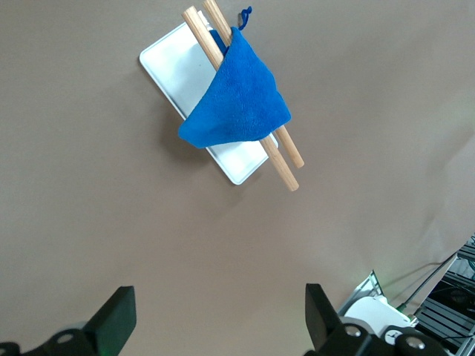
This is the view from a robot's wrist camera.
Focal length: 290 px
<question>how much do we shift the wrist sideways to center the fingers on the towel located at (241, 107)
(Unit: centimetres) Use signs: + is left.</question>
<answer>-1.2</answer>
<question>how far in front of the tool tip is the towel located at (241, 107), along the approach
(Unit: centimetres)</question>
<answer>16.0</answer>
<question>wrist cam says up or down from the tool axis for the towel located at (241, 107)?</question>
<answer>up</answer>
